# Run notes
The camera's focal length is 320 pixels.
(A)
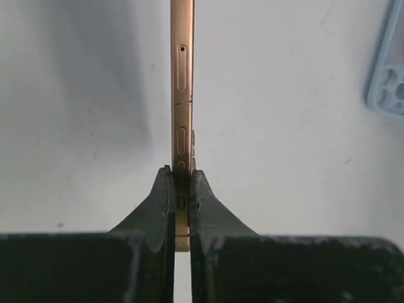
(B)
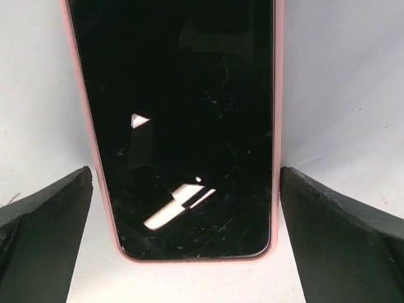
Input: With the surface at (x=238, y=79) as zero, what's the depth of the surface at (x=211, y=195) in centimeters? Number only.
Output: 2.4
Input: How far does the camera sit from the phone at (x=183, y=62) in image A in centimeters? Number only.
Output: 11.4
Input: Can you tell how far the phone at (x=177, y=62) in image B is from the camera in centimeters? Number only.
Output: 12.2
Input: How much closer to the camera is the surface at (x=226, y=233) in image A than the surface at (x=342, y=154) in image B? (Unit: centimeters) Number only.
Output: 7.1
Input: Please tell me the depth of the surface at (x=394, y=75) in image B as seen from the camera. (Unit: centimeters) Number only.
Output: 13.4
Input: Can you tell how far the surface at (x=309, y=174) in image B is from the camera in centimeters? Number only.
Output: 15.4
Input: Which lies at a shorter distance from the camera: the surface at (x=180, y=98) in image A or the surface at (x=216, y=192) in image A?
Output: surface at (x=180, y=98) in image A
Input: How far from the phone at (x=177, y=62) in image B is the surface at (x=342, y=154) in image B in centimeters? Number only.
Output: 8.6
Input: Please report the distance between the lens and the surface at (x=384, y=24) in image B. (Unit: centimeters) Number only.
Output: 12.6
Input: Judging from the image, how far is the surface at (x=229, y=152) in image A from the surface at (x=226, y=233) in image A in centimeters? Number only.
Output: 19.5
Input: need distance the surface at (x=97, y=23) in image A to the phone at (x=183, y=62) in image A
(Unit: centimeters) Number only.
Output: 12.8
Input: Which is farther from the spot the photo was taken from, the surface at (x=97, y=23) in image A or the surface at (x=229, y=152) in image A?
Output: surface at (x=229, y=152) in image A
